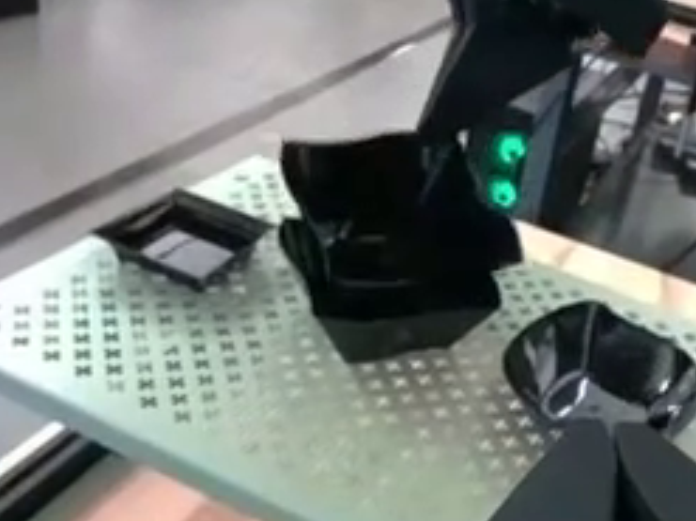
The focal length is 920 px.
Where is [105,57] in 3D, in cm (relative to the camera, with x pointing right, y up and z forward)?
(-85.5, 73.7, 363.3)

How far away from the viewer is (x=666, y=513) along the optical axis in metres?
0.075

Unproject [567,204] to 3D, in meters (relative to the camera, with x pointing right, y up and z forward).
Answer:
(0.557, 0.144, 2.266)

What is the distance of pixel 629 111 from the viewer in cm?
273.5

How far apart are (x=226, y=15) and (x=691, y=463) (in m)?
4.273

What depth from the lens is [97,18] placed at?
397.5 cm

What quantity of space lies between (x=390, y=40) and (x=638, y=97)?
5.578ft

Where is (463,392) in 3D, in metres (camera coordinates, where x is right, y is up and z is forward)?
(0.052, -0.059, 0.402)

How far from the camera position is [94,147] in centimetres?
297.7

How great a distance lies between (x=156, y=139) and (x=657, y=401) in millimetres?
2817

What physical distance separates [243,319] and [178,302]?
0.100 ft

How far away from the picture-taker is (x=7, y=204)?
2.631 meters

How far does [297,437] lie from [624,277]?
50.4 cm

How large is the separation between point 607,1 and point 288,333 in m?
0.202

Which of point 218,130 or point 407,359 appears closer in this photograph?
point 407,359

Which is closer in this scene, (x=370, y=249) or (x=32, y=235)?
(x=370, y=249)

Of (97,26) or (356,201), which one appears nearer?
(356,201)

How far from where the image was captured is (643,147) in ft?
9.274

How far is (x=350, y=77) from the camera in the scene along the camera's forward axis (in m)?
3.746

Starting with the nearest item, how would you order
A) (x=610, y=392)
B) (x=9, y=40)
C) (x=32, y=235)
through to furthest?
(x=610, y=392) → (x=32, y=235) → (x=9, y=40)

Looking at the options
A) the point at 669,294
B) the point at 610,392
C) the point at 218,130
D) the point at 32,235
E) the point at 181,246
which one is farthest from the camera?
the point at 218,130

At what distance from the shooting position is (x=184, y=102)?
335.7 cm

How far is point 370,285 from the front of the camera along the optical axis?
1.393 ft
